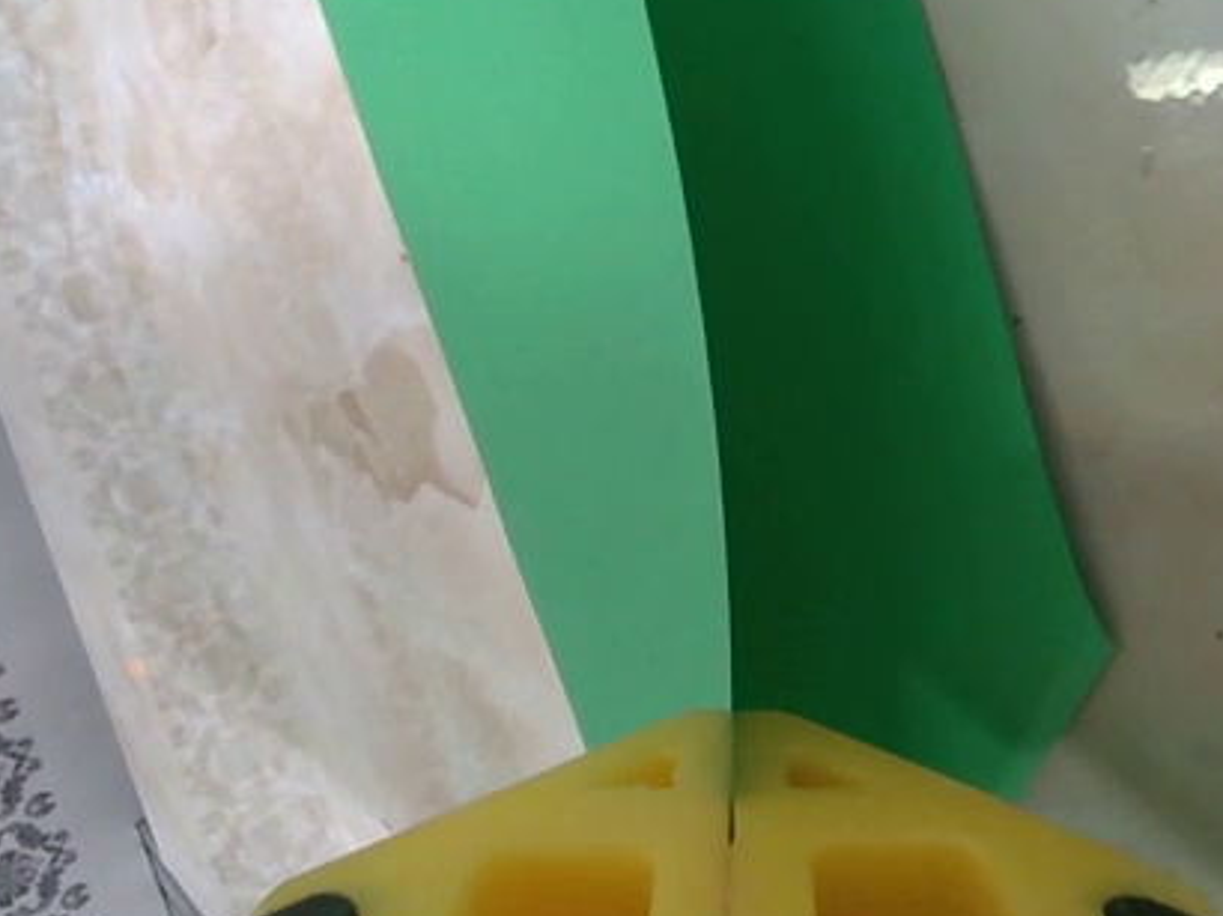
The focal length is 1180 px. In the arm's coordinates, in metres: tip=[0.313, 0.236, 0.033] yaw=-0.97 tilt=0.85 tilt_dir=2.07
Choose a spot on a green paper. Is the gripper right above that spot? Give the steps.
Green paper: at (914, 613)
Where the gripper would land: (900, 667)
Error right in the picture: about 0.000 m
Error up in the picture: about 0.006 m
Picture right, in the arm's axes = (cos(yaw), sin(yaw)) = (cos(-0.97), sin(-0.97)) = (0.565, -0.825)
Picture up, in the arm's axes = (-sin(yaw), cos(yaw)) = (0.825, 0.565)
Move = error right * picture right + error up * picture up = 0.000 * (0.565, -0.825) + 0.006 * (0.825, 0.565) = (0.005, 0.003) m
Goal = tip + move = (0.313, 0.236) + (0.005, 0.003) = (0.318, 0.239) m
Length of the move = sqrt(0.005^2 + 0.003^2) = 0.006 m
Lined up (within 0.02 m)? 0.006 < 0.02, so yes
